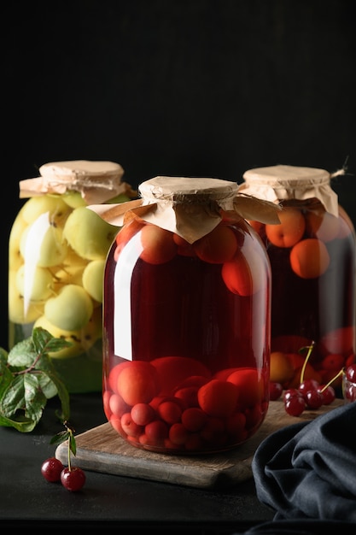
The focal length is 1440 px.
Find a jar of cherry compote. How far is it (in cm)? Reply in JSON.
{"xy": [186, 318], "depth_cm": 126.2}
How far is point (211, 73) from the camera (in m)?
1.781
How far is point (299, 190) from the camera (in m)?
1.443
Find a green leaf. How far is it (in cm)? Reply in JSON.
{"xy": [33, 398], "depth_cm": 138.0}
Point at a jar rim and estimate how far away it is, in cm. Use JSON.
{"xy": [186, 188], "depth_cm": 125.3}
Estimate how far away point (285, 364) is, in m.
1.472
